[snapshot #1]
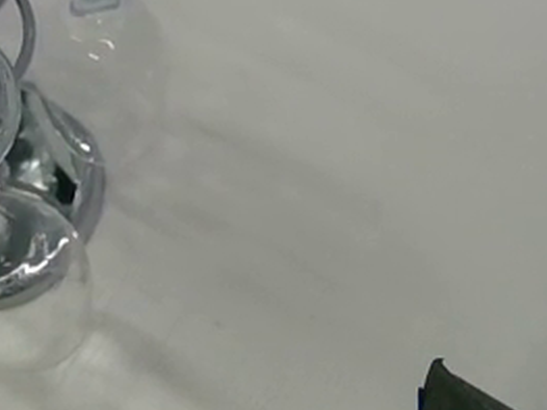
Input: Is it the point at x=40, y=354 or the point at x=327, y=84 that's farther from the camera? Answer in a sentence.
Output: The point at x=327, y=84 is more distant.
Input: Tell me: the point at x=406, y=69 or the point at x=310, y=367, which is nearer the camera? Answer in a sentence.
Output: The nearer one is the point at x=310, y=367.
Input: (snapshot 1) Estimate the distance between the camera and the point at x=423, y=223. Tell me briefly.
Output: Approximately 52.6 centimetres.
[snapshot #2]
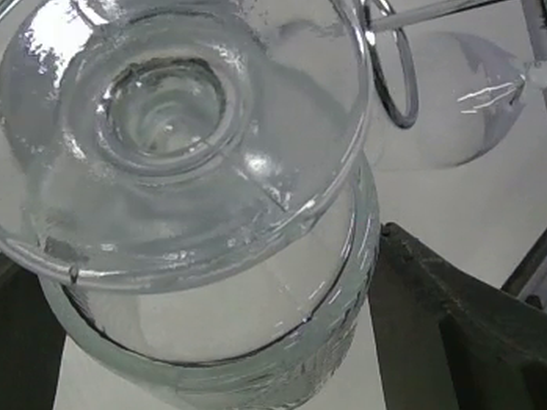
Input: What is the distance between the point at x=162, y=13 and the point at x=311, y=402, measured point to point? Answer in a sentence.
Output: They're about 37.9 centimetres apart.
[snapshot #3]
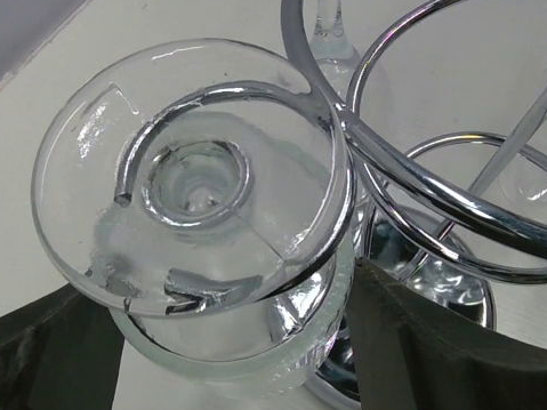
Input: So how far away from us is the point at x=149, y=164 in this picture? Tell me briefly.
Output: 8.4 centimetres from the camera.
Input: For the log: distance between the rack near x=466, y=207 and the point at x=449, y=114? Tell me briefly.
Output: Roughly 33.6 centimetres.
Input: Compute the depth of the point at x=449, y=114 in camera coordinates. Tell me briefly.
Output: Maybe 38.2 centimetres.
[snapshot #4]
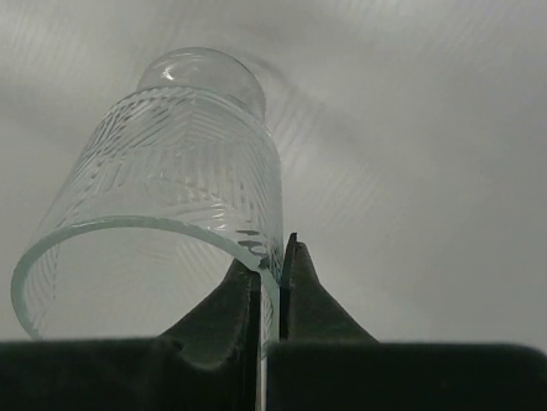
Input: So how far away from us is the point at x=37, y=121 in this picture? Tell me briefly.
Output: Around 25.0 centimetres.
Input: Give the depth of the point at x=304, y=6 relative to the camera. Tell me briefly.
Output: Roughly 21.7 centimetres from the viewpoint.
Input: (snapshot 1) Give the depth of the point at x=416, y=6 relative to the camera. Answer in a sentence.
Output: The point at x=416, y=6 sits about 59.1 centimetres away.
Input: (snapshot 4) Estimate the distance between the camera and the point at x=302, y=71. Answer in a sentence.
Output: That's 23.2 centimetres.
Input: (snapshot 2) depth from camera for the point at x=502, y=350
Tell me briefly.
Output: About 7.2 centimetres.
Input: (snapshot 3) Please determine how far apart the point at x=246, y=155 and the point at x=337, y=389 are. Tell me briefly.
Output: Approximately 22.6 centimetres.
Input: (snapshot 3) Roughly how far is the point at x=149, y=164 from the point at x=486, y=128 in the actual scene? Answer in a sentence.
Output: The distance is about 35.7 centimetres.
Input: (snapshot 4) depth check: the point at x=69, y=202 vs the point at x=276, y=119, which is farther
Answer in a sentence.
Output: I'd go with the point at x=276, y=119.
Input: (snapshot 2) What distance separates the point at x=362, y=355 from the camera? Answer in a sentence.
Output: I'd say 48.3 centimetres.
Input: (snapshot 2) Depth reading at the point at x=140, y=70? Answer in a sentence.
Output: It's 9.8 centimetres away.
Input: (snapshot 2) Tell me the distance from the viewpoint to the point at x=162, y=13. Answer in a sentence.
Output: Its depth is about 9.9 centimetres.
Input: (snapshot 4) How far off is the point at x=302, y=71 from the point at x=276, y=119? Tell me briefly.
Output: Best guess: 2.8 centimetres.
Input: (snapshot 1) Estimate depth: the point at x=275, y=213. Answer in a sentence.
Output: I'd say 52.6 centimetres.
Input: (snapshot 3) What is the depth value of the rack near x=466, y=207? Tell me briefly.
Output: Estimated at 7.6 centimetres.
